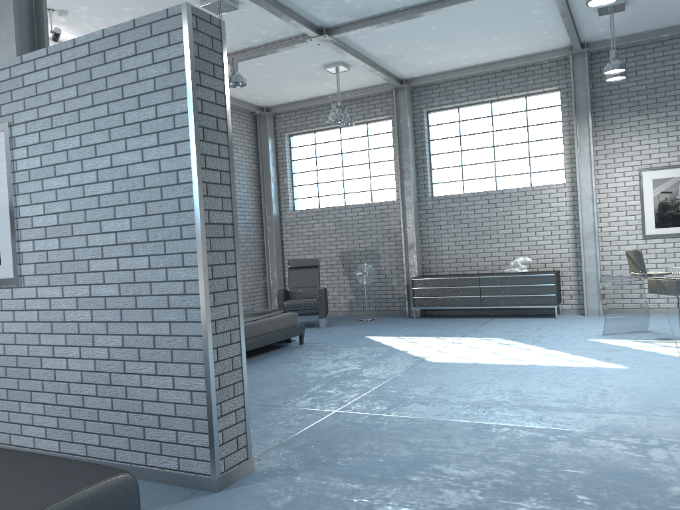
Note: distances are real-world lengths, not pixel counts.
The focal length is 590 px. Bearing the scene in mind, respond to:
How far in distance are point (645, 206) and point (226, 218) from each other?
7361 millimetres

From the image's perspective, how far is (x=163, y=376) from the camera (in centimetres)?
315

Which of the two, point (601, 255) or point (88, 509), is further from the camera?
point (601, 255)

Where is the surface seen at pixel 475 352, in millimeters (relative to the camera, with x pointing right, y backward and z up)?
(1476, -6400, -1057)

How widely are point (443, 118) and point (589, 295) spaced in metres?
3.75

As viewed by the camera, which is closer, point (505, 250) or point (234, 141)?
point (505, 250)

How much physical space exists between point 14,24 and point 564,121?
767cm

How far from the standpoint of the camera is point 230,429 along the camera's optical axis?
313 cm

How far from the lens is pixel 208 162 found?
3080mm

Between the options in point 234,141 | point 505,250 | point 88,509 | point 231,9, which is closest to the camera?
point 88,509

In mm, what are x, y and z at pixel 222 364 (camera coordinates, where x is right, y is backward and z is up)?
(-620, -3096, -574)

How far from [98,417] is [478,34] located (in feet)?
22.5

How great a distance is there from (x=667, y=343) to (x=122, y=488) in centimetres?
577

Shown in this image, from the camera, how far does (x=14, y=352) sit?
372 centimetres

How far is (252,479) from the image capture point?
3.15m

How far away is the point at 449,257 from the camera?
9909 millimetres

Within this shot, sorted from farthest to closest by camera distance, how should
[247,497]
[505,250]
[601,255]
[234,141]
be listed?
[234,141] → [505,250] → [601,255] → [247,497]

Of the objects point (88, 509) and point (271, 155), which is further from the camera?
point (271, 155)

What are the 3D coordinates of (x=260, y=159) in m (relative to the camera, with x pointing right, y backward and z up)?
(-1.51, -11.22, 1.83)

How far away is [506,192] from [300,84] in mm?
3827

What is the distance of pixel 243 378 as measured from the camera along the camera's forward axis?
3244mm

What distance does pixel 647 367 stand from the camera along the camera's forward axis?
204 inches

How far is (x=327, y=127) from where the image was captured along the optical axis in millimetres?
10946
